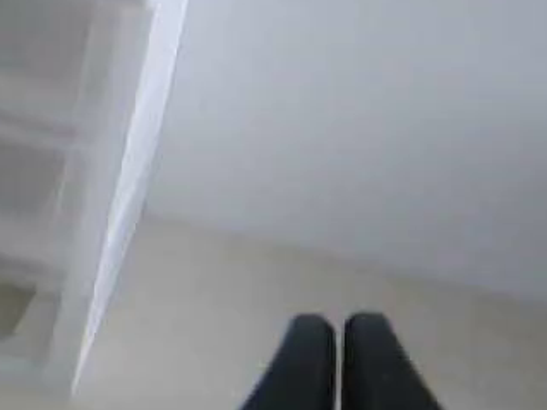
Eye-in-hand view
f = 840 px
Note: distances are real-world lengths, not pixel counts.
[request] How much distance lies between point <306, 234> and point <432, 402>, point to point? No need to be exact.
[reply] 58 cm
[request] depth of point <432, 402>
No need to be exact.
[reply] 9 cm
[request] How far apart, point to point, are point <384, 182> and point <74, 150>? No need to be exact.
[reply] 29 cm
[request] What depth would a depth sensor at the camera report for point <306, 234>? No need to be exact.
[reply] 67 cm
